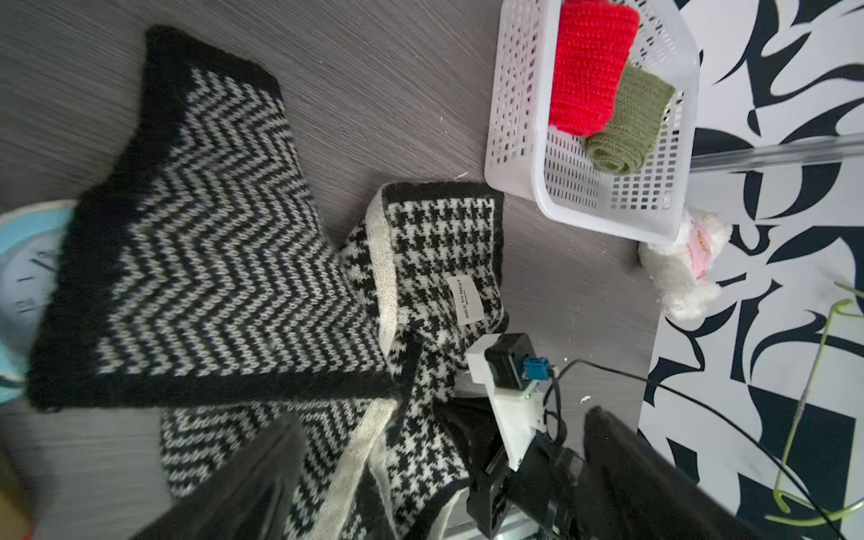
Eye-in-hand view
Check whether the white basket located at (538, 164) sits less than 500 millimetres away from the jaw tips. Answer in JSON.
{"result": true}
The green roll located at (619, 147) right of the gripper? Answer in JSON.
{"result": true}
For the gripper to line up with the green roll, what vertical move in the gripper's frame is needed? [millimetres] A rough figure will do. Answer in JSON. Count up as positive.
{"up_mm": 34}
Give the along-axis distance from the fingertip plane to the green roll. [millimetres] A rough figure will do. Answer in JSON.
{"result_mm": 362}
